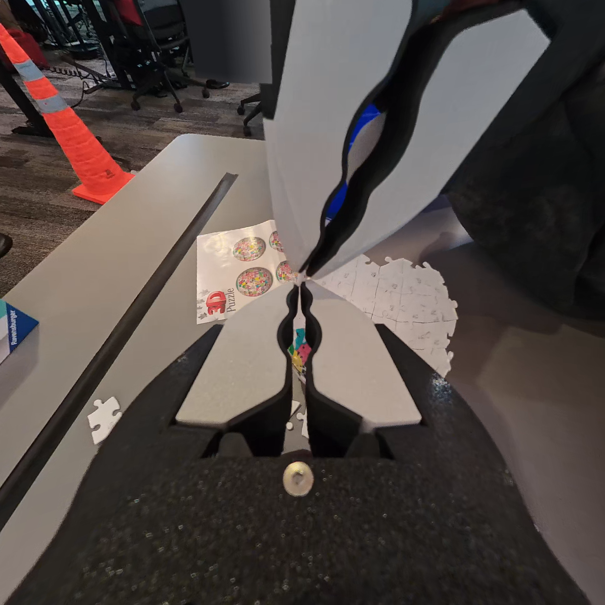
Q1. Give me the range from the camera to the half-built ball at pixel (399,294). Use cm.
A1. 23.3 cm

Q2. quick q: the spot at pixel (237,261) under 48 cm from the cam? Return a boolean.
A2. true

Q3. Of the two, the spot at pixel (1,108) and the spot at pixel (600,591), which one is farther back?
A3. the spot at pixel (1,108)

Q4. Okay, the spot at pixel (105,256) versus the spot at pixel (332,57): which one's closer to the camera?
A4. the spot at pixel (332,57)

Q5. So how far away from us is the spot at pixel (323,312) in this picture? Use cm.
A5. 10.1 cm

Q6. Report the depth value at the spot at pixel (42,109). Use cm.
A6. 119.2 cm

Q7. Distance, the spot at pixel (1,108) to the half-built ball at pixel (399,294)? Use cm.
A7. 392.8 cm

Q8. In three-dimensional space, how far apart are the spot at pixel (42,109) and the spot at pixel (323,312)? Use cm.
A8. 187.8 cm

